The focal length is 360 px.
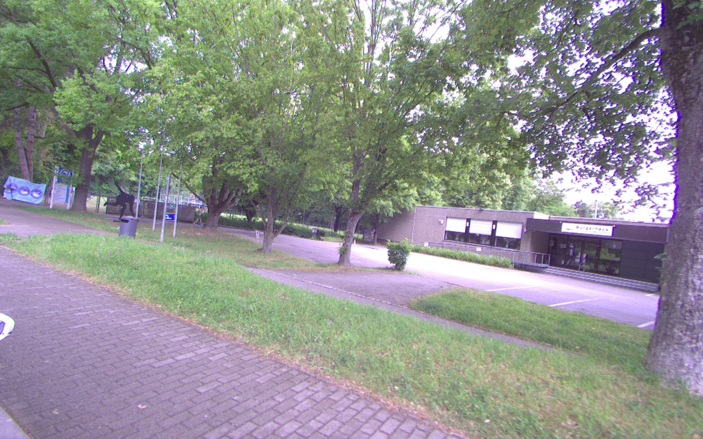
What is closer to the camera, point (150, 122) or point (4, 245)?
point (4, 245)

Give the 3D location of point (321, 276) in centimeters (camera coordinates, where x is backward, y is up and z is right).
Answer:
(-1318, -165, -116)

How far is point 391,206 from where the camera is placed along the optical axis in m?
35.1

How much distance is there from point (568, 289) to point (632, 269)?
11019 mm

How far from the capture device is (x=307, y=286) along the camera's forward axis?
1081cm

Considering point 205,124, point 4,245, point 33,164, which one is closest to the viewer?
point 4,245

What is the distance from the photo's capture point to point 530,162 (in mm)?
9761

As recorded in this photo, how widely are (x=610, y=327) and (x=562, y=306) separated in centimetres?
302

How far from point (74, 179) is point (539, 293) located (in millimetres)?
27383

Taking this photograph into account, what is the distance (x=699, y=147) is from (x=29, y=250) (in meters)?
10.6

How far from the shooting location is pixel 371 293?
11.3m

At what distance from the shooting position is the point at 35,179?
1324 inches

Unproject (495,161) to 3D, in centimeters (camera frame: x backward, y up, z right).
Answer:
(-958, 173, 378)

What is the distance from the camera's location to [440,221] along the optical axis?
114 feet

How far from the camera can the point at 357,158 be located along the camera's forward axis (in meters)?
15.9

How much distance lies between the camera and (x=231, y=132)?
44.8ft

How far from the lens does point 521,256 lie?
92.8 feet

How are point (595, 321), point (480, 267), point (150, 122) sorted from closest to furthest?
point (595, 321) < point (150, 122) < point (480, 267)

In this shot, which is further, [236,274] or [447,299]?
[447,299]

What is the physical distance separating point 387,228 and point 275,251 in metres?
23.2

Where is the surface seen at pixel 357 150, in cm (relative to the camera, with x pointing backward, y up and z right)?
(-1384, 292, 16)

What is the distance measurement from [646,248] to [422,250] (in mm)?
16061

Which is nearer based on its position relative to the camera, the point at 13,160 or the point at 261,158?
the point at 261,158
